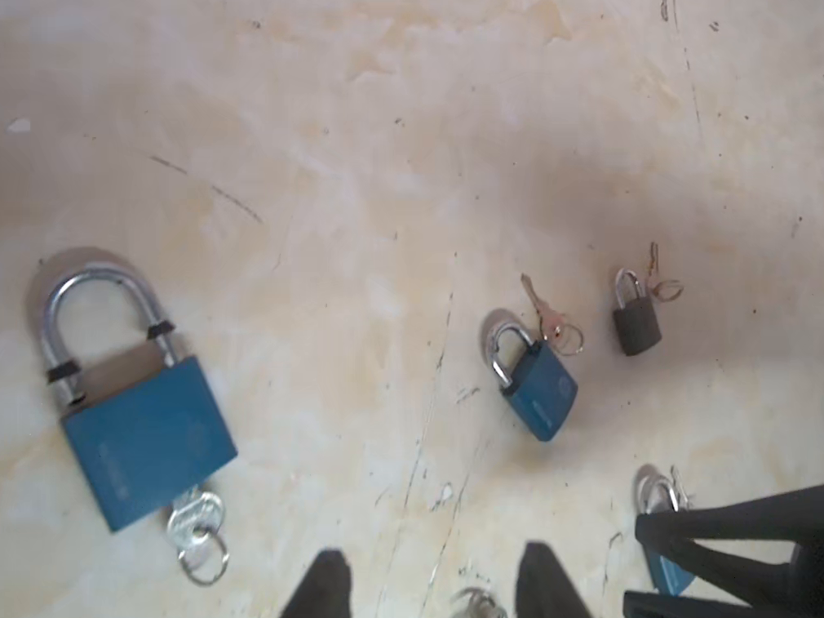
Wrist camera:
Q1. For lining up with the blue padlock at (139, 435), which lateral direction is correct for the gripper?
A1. left

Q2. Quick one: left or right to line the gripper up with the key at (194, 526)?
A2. left

